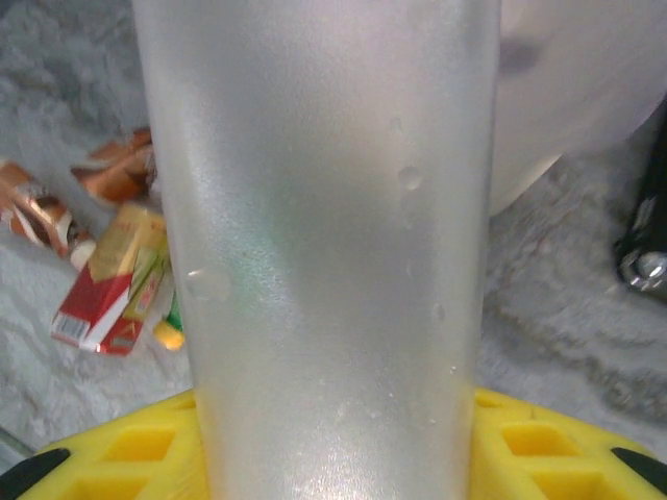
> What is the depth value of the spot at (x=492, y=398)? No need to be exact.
It's 3 inches away.
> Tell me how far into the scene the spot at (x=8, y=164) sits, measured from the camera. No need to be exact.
I'd estimate 17 inches.
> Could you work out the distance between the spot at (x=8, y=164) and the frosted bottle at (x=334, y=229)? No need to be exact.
Roughly 21 inches in a straight line.
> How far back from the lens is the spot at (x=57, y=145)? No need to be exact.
Estimated at 20 inches.
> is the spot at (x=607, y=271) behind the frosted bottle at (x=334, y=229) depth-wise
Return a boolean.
true
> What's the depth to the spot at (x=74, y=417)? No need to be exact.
That's 16 inches.
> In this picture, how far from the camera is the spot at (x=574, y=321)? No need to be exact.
15 inches or so.
